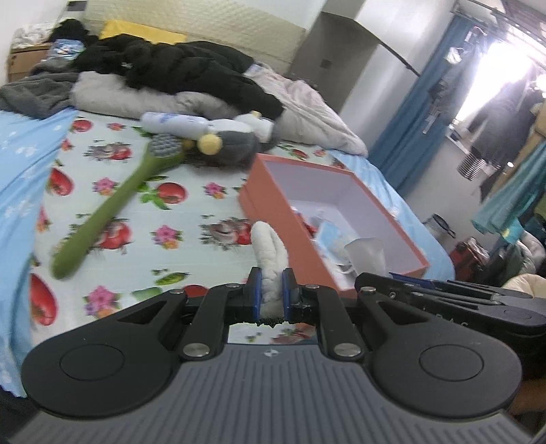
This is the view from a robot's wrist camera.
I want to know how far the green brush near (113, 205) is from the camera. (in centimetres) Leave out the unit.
40
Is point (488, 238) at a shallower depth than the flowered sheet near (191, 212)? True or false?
False
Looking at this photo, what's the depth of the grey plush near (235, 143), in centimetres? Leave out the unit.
60
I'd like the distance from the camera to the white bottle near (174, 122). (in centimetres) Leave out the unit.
58
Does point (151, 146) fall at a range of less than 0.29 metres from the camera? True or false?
False
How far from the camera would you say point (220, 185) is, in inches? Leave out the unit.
24
